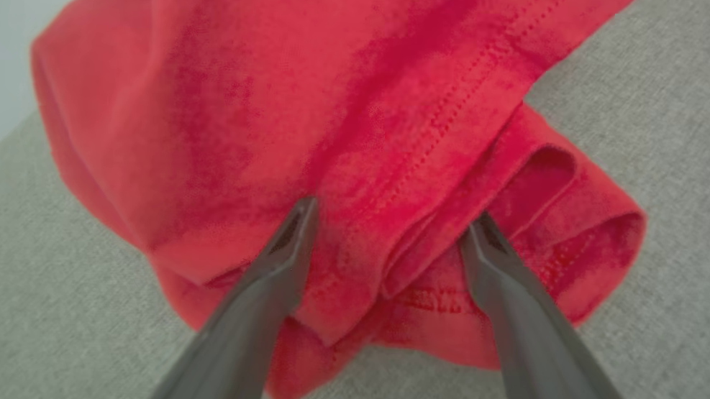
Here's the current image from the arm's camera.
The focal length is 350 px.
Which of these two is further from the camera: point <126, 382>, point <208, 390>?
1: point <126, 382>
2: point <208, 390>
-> 1
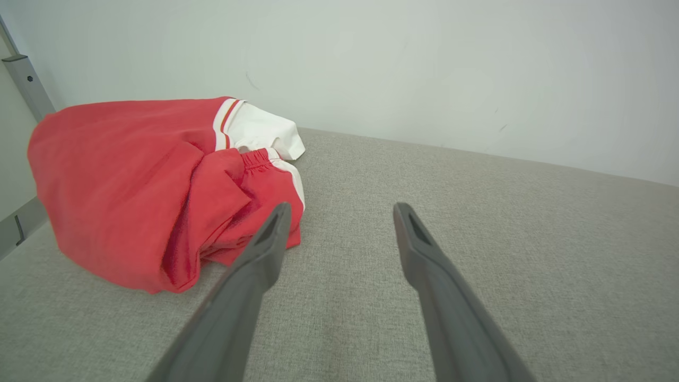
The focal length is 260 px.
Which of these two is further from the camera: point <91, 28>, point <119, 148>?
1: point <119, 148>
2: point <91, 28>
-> 2
